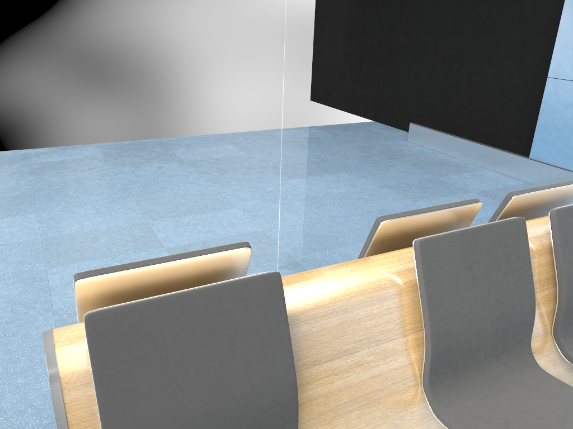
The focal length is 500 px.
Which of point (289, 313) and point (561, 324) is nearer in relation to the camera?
point (289, 313)

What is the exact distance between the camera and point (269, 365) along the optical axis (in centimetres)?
129

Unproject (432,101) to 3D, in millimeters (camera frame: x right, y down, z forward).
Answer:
(1925, -1489, 6555)

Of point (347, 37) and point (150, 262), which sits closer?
point (150, 262)

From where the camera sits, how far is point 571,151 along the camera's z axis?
463 centimetres

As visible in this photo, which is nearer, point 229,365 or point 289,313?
point 229,365

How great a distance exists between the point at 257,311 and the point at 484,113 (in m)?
5.36

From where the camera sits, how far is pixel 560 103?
465cm

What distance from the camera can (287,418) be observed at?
52.5 inches

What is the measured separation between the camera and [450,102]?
6.28 m

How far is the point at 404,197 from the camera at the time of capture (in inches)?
178

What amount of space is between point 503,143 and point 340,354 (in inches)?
195

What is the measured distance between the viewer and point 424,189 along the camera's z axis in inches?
187

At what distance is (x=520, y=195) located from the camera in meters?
1.98

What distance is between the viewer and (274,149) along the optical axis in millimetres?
5924

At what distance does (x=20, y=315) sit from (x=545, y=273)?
251 cm

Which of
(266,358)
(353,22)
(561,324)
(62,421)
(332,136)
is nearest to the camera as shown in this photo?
(62,421)

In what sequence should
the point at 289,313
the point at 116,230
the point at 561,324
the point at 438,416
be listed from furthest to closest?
the point at 116,230 → the point at 561,324 → the point at 438,416 → the point at 289,313

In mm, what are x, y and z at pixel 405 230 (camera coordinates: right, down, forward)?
(426, 59, 1780)

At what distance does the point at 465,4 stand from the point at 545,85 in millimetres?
1697

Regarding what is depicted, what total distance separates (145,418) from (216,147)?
16.3 ft

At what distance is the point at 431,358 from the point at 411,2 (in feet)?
20.2

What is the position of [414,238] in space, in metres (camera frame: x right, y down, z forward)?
(0.48, 0.09, 1.85)
